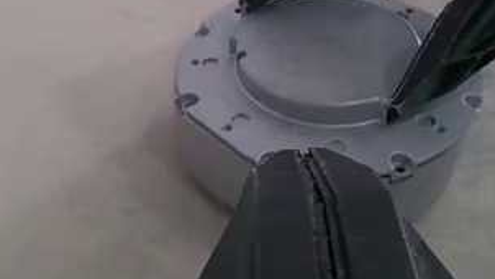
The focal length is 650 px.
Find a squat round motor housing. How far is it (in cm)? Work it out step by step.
Position in the image: (297, 74)
Edges: (176, 88), (477, 110)
Apparent size = √((477 - 176)² + (110 - 88)²) = 302 px
Real size ≈ 9.1 cm
Depth = focal length × real size / apparent size = 650 × 9.1 / 302 = 19.6 cm
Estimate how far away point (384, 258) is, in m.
0.07
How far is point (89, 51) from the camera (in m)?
0.26
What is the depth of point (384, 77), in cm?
19.5
